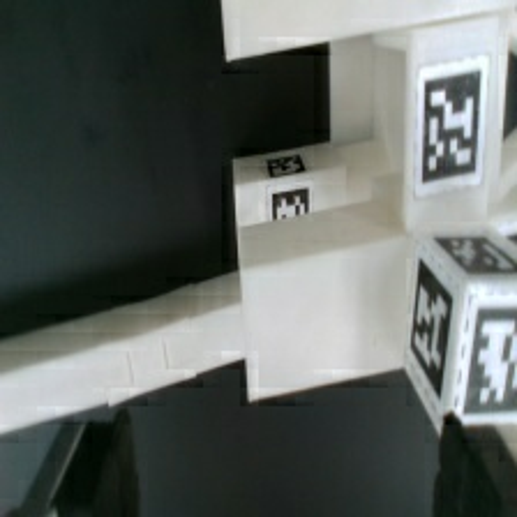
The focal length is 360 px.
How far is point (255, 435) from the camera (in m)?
0.261
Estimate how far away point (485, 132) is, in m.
0.132
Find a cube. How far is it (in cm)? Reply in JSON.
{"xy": [462, 335], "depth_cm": 11.3}
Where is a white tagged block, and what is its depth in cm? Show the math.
Position in the image: (308, 181)
Edges: (236, 193), (346, 174)
Size in the image = sqrt((346 - 236)^2 + (193 - 174)^2) = 112 px
True size ≈ 6.1 cm
Distance = focal length * true size / size in the image = 360 * 6.1 / 112 = 19.6 cm
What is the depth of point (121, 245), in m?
0.226
